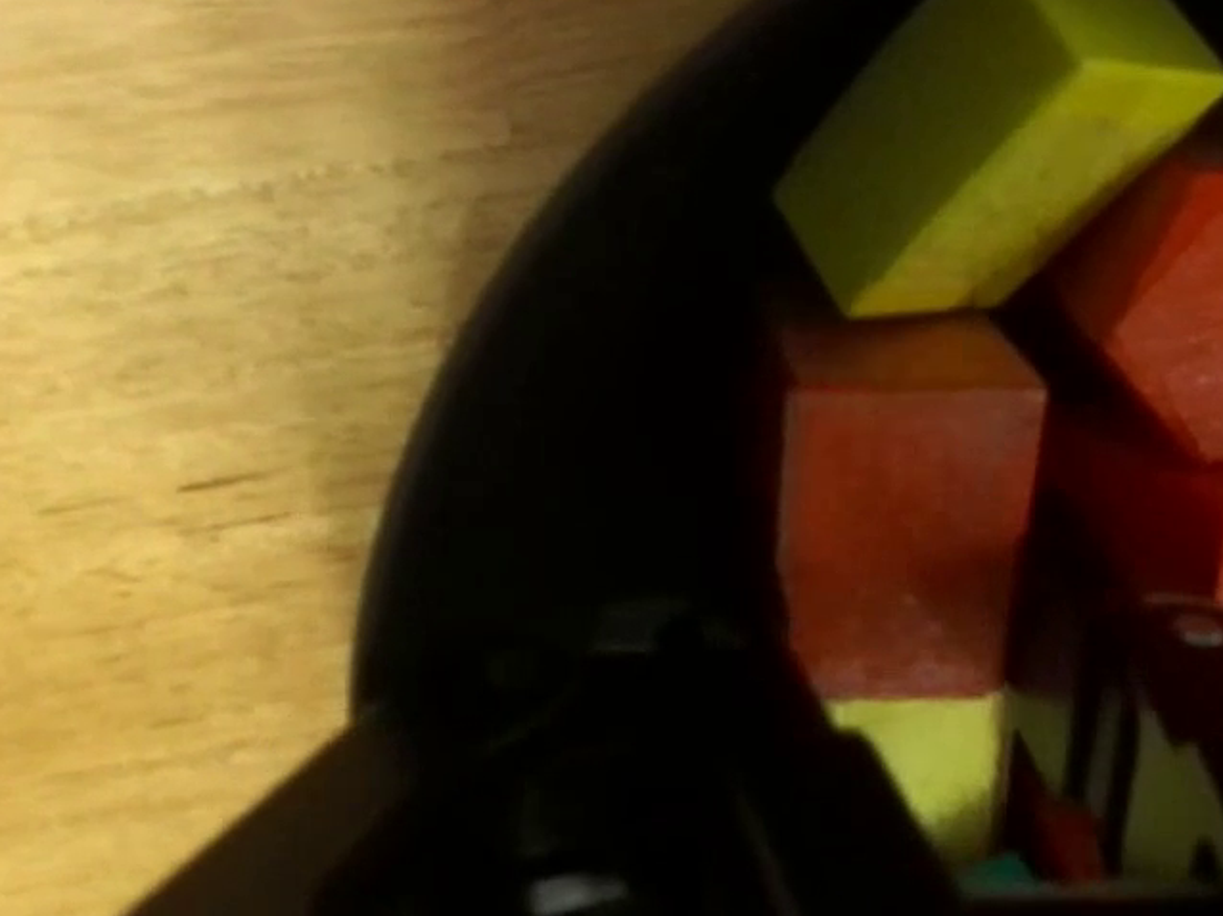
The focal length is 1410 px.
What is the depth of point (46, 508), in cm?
18.4
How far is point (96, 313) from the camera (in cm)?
17.5
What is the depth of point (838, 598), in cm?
15.0
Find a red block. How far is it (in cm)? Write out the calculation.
Position in the image: (913, 395)
Edges: (909, 697), (912, 321)
Apparent span = √((912 − 909)² + (697 − 321)²) = 376 px
True span ≈ 4.1 cm
Depth = focal length × true span ÷ apparent span = 1410 × 4.1 ÷ 376 = 15.4 cm
